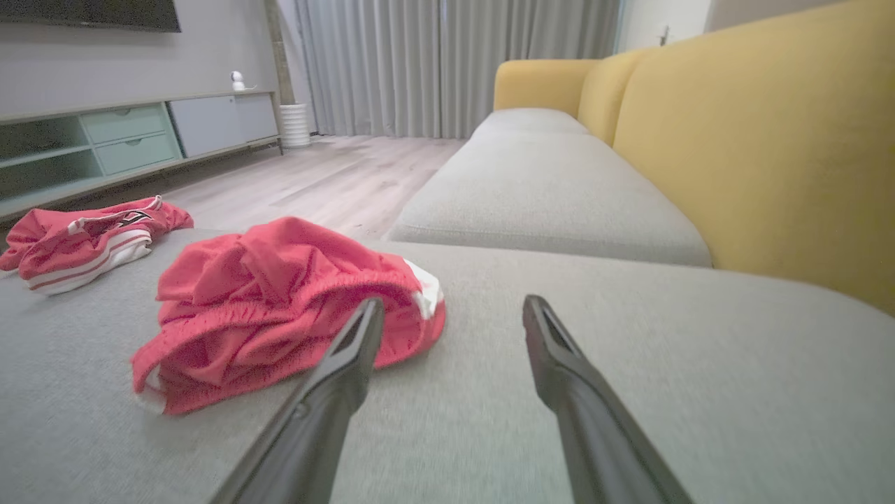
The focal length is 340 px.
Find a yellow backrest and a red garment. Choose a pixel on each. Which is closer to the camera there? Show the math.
Yellow backrest: pixel (756, 128), depth ≈ 49.6 cm
Red garment: pixel (266, 288), depth ≈ 21.3 cm
Compare the depths: 21.3 < 49.6
Closer to the camera: red garment
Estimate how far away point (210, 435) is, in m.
0.20
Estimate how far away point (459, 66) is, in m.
3.28
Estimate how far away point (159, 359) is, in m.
0.19
